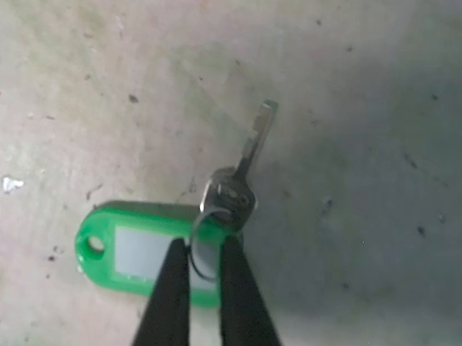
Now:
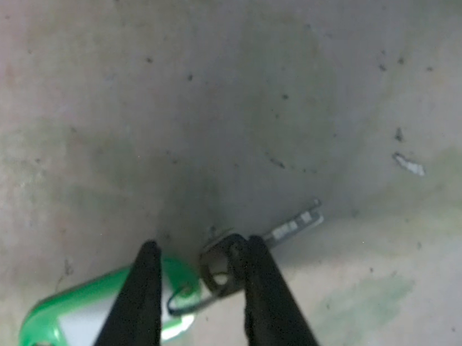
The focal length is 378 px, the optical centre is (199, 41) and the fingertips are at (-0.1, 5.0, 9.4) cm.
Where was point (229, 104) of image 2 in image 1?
[378, 86]
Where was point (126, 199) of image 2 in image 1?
[261, 141]
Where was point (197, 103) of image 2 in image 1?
[350, 75]
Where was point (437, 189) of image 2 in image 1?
out of view
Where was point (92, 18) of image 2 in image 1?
out of view
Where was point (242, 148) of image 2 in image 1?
[380, 133]
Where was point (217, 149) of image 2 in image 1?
[356, 126]
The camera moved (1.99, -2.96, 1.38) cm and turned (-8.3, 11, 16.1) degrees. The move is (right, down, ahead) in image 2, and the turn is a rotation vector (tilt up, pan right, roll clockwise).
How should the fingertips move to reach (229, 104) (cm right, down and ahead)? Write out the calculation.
In image 1: (378, 86)
Lens distortion: small
Without the rotation = (378, 86) rotated by (8.3, -11, -16.1) degrees = (294, -8)
Disparity in y = -8 - 104 = -112 px
Pixels from centre = -8 - 41 = -49 px
Depth = (focal length * move down - pixels from centre * move ahead) / disparity = (378 * (-2.96) - (-49) * 1.38) / (-112) = (-1118.88 - (-67.62)) / (-112) = -1051.26 / (-112) = 9.4 cm
Right of the camera = (x - centre x) * depth / focal length = (229 - 199) * 9.4 / 378 = 0.7 cm
Down from the camera = (y - centre y) * depth / focal length = (104 - 41) * 9.4 / 378 = 1.6 cm
From the fingertips = (right, down, depth) - fingertips = (0.7, 1.6, 9.4) - (-0.1, 5.0, 9.4) = (0.8, -3.4, 0.0) cm
If I closed now, would that point be between the fingertips? no
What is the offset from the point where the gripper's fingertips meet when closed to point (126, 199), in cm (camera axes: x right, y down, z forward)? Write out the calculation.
In image 1: (261, 141)
Lens distortion: small
Without the rotation = (261, 141) rotated by (8.3, -11, -16.1) degrees = (205, 73)
Disparity in y = 73 - 199 = -126 px
Pixels from centre = 73 - 41 = 32 px
Depth = (focal length * move down - pixels from centre * move ahead) / disparity = (378 * (-2.96) - 32 * 1.38) / (-126) = (-1118.88 - 44.16) / (-126) = -1163.04 / (-126) = 9.2 cm
Right of the camera: about -1.8 cm
Down from the camera: about 3.6 cm
From the fingertips = (right, down, depth) - fingertips = (-1.8, 3.6, 9.2) - (-0.1, 5.0, 9.4) = (-1.7, -1.4, -0.2) cm
If I closed now, would that point be between the fingertips? maybe
